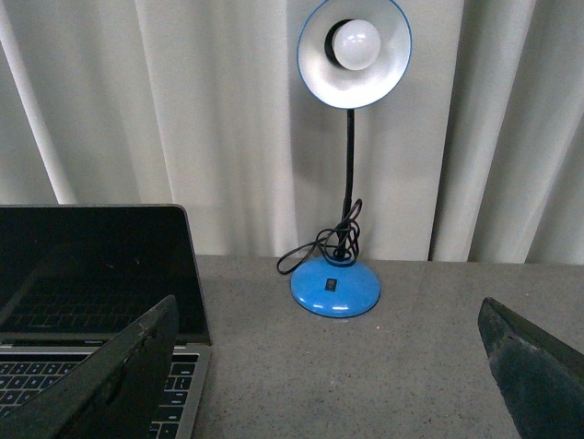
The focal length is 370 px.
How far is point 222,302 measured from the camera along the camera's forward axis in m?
0.539

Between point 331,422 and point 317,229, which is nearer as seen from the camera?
point 331,422

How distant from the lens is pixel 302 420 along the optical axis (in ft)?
1.251

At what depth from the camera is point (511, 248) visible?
2.017 feet

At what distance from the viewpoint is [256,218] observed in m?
0.645

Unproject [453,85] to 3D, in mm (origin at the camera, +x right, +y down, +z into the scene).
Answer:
(228, -189, 515)

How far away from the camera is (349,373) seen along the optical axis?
0.432m

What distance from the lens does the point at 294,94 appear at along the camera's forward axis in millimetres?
498

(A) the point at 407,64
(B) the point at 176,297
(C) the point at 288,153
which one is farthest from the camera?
(C) the point at 288,153

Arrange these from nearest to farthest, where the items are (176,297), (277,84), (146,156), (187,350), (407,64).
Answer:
1. (407,64)
2. (176,297)
3. (187,350)
4. (277,84)
5. (146,156)

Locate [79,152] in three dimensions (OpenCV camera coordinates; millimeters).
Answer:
(-336, -106, 577)

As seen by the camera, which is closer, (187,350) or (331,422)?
(331,422)

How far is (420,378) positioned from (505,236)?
1.049 ft

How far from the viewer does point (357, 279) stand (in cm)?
54.4

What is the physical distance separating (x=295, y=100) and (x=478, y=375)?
416 millimetres

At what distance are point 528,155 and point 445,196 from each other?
0.425 feet

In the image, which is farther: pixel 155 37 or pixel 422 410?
pixel 155 37

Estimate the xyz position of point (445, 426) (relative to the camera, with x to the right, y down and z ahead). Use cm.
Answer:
(16.0, 21.5, 37.5)

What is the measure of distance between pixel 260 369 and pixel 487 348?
1.249 ft

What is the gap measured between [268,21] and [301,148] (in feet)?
0.561

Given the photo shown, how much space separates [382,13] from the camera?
0.361 metres

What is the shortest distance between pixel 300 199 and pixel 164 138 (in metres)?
0.224

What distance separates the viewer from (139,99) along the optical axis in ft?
1.785
